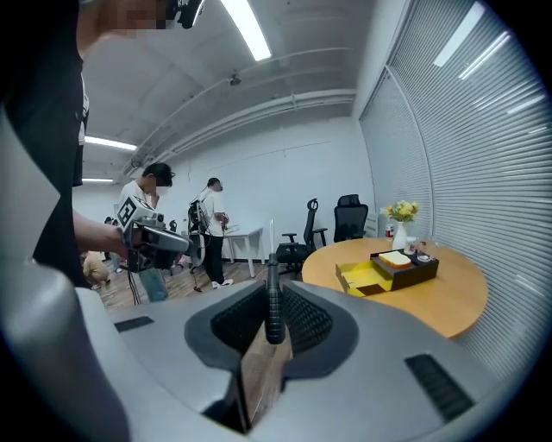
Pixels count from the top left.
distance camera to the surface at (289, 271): 1882 millimetres
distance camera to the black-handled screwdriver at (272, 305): 96 millimetres
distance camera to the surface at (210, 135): 2319 millimetres
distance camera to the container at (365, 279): 478 millimetres
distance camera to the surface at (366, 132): 1594 millimetres
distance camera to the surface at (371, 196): 1894 millimetres
